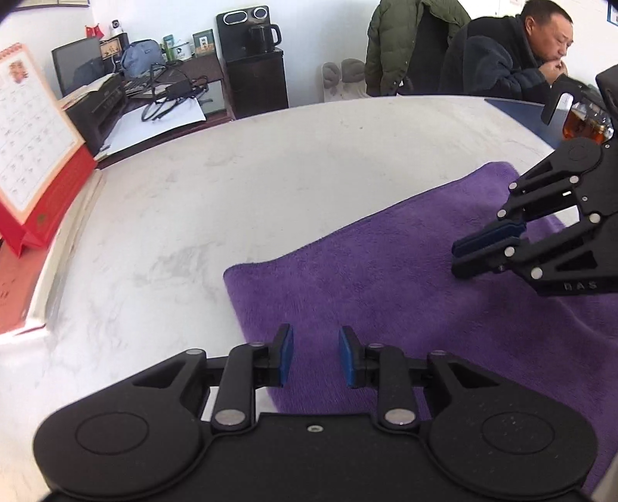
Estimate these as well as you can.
1. Is pixel [430, 62] less than 60cm out from the lens?
No
2. The white marbled tabletop @ [232, 185] — depth? Answer in cm. No need to be exact.
29cm
3. distance the dark jacket @ [502, 62] and pixel [433, 338]
Answer in cm. No need to be exact.
78cm
4. Given pixel [433, 338] and the purple plush towel @ [406, 278], return the one closer to the camera.
Pixel [433, 338]
